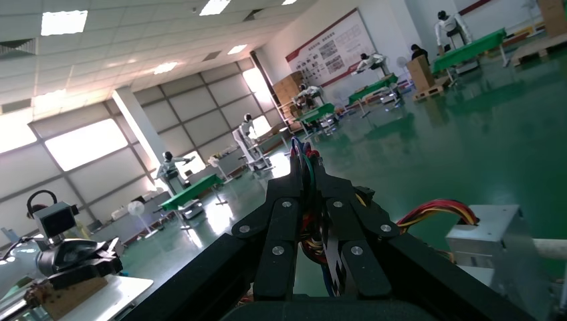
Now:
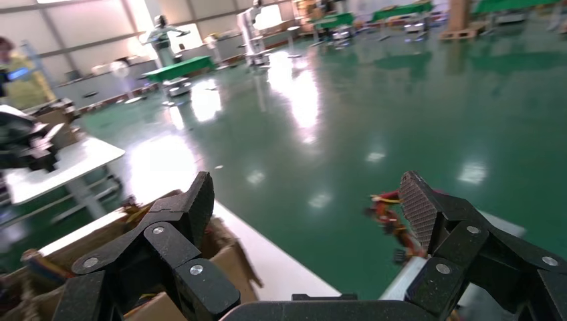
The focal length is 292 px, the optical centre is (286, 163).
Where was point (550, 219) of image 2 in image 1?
out of view
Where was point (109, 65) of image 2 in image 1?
[126, 207]
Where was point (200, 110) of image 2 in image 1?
[217, 224]
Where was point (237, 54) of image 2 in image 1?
[239, 165]
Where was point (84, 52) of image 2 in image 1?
[103, 202]
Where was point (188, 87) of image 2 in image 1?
[201, 207]
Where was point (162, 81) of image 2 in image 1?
[176, 207]
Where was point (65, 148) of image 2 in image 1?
[95, 295]
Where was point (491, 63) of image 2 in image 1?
[468, 106]
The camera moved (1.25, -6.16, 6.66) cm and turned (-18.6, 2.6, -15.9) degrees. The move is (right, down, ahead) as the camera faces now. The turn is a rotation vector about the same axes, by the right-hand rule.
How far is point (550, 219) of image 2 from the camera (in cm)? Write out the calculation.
Match in image 1: out of view, so can't triangulate
Estimated depth ≈ 169.0 cm
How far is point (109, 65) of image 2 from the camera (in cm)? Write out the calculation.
Match in image 1: (126, 207)
Lens distortion: small
Corrected for the turn = (126, 207) rotated by (18.6, -2.6, 15.9) degrees = (111, 62)
Parallax in y = 62 - 65 = -3 px, too small to triangulate
Estimated depth ≈ 649.9 cm
